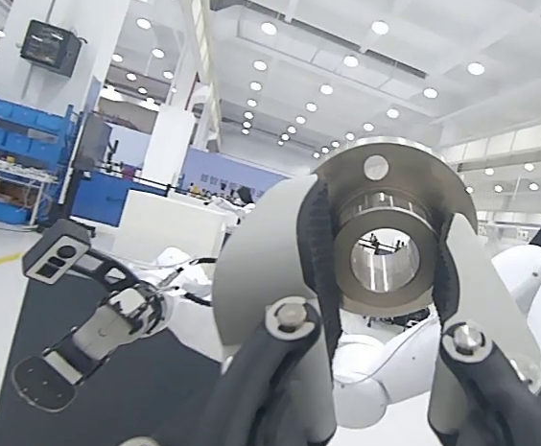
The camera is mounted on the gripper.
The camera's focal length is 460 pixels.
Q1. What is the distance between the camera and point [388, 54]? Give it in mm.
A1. 8207 millimeters from the camera.

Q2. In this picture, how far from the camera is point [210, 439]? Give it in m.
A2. It's about 0.075 meters away.

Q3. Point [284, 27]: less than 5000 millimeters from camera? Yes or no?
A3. no

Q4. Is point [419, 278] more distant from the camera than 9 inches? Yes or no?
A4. no

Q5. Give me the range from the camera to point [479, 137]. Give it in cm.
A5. Close to 852.8 centimeters.

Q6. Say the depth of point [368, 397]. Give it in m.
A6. About 0.621 meters from the camera.

